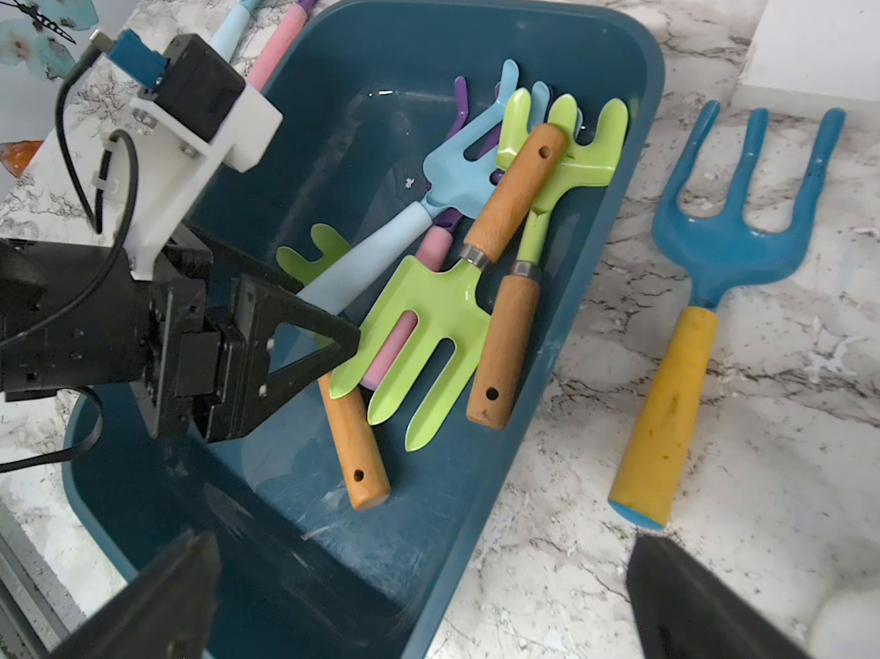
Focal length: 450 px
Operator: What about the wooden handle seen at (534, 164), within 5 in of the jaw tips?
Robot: No
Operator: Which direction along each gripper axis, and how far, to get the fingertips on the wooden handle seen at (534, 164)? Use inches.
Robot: Right: 2.6 in, up: 1.7 in and forward: 7.7 in
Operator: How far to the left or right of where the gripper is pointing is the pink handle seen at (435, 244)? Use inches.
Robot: Right: 0.5 in
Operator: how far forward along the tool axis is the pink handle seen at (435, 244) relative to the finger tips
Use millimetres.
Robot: 187 mm
